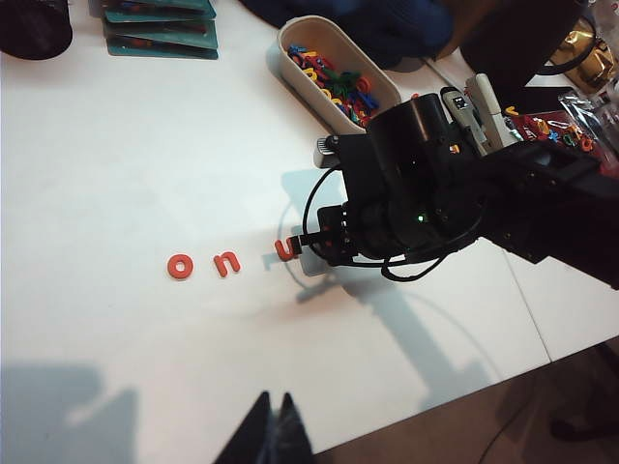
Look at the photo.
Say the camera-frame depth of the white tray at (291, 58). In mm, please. 593 mm.
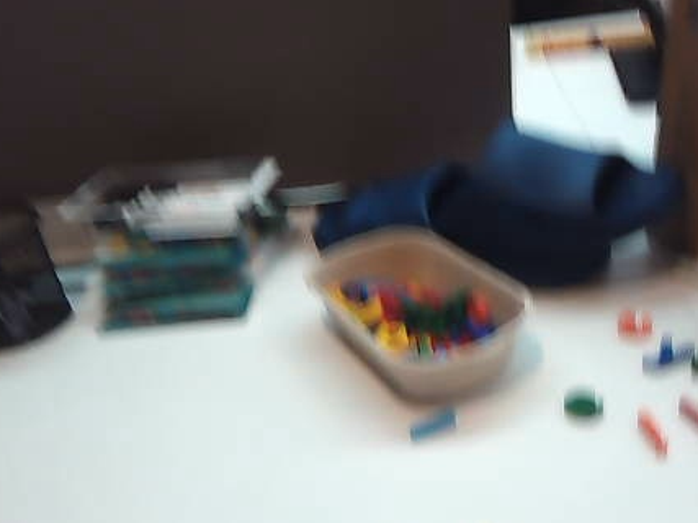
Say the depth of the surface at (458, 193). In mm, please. 585 mm.
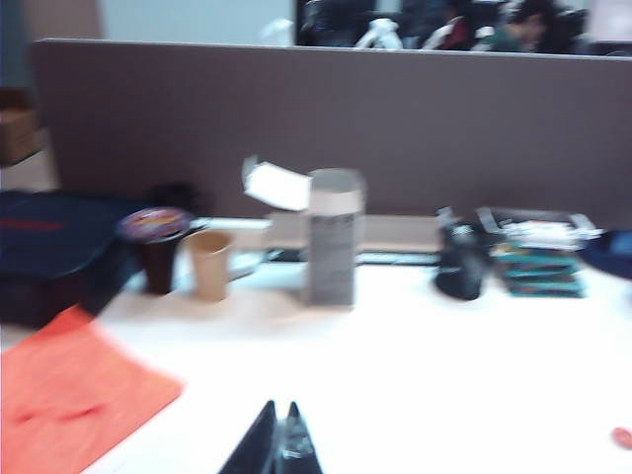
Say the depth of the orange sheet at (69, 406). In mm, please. 501 mm.
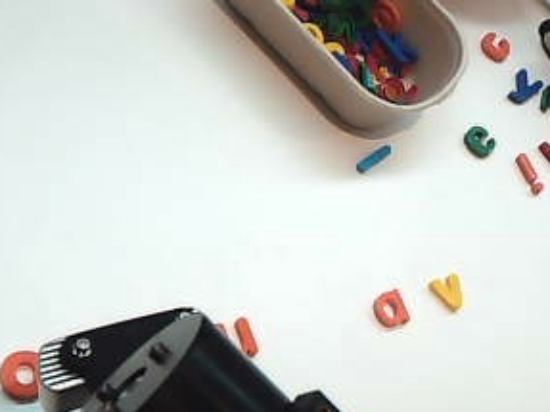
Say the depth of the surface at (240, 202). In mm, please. 544 mm.
